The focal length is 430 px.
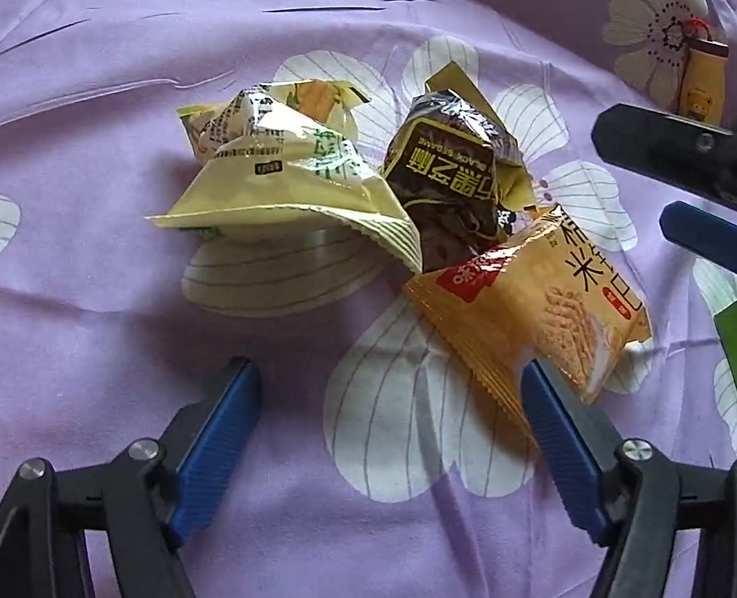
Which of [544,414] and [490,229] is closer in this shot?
[544,414]

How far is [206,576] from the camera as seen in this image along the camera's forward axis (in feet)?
0.294

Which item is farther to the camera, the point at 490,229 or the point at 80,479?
the point at 490,229

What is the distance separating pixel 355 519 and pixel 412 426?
0.035m

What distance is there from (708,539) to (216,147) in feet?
0.559

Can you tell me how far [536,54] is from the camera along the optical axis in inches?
12.05

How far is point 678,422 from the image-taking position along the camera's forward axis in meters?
0.165

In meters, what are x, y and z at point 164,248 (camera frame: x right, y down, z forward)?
(-0.068, -0.015, 0.129)

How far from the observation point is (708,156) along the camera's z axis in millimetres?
69

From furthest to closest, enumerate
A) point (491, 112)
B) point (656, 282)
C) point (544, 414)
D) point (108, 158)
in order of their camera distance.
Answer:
point (656, 282) > point (491, 112) > point (108, 158) > point (544, 414)

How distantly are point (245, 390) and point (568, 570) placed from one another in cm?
12.6

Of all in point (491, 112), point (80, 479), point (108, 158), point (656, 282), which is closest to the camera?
point (80, 479)

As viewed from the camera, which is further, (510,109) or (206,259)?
(510,109)

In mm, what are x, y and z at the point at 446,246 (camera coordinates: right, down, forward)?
(28, -19, 150)

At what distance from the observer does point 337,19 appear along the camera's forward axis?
0.687 ft

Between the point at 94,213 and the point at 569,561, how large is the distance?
205 mm

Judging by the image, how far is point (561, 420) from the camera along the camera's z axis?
0.089 metres

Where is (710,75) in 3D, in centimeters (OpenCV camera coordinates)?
(45.0, -28.4, 36.6)

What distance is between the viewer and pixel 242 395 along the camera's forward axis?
0.342 ft

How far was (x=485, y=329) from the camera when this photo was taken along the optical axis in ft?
0.447

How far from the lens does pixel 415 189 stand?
140 millimetres

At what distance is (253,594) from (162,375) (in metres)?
0.066

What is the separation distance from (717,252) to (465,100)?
118mm
